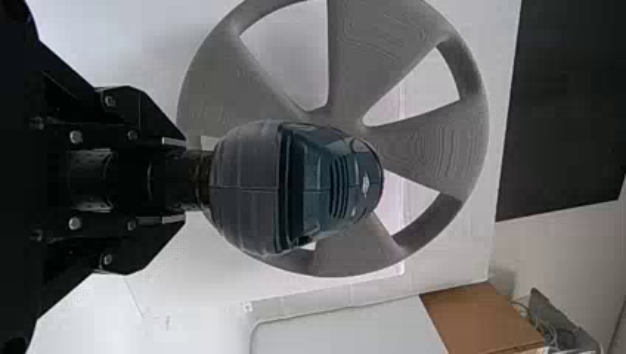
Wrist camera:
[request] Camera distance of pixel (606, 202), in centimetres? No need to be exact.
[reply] 132
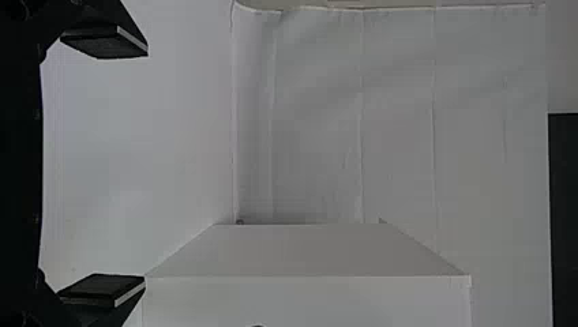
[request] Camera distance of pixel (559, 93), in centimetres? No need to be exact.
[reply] 98
